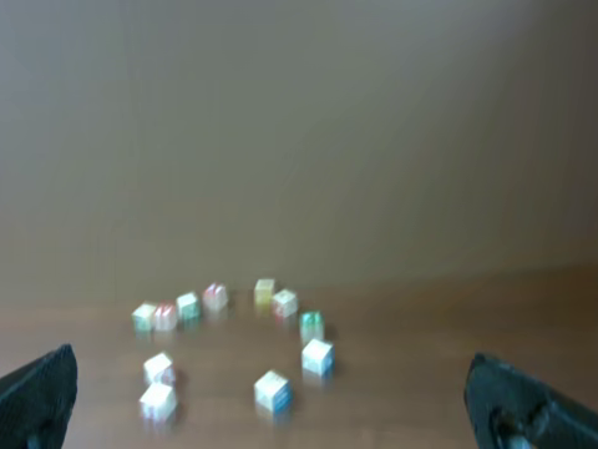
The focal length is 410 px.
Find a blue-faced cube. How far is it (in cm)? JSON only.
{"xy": [270, 388], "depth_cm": 47.6}
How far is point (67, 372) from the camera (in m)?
0.09
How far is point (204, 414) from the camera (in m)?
0.49
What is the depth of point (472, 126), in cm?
59.7
